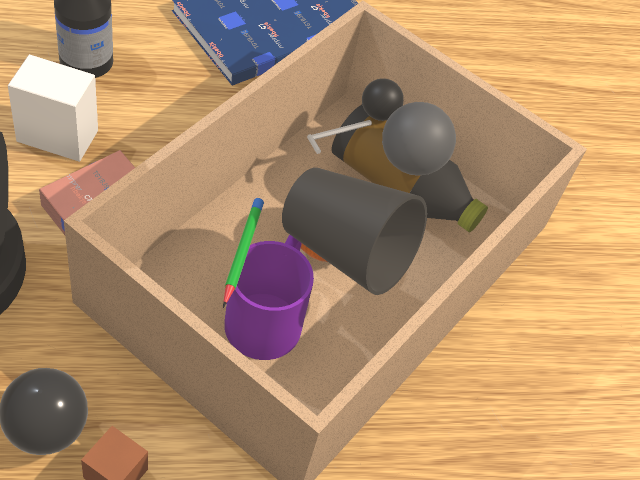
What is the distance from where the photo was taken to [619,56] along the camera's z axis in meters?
1.170

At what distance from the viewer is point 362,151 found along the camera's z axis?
96.6cm

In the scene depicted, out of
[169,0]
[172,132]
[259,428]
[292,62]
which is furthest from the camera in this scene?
[169,0]

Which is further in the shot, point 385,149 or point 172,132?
point 172,132

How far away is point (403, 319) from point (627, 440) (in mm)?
220

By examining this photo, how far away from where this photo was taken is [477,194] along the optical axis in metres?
1.014

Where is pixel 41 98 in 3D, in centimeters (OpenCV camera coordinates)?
(-25.1, -12.8, 91.4)

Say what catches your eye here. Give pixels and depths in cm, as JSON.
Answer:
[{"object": "ball", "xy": [43, 411], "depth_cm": 75.3}, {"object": "cube", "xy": [115, 458], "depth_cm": 76.8}]

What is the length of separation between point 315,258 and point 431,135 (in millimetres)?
152

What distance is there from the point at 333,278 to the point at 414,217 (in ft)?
0.406

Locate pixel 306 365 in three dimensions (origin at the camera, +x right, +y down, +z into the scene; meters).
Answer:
(-0.012, 0.108, 0.875)

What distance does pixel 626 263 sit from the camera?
99.3 centimetres

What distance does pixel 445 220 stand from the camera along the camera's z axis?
3.246 feet

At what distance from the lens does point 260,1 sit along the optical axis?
43.90 inches

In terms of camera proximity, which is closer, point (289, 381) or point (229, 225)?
point (289, 381)

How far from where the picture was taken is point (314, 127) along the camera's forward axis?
1.036 meters

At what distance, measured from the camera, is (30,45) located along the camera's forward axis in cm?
105.2

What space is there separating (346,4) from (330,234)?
0.420 metres
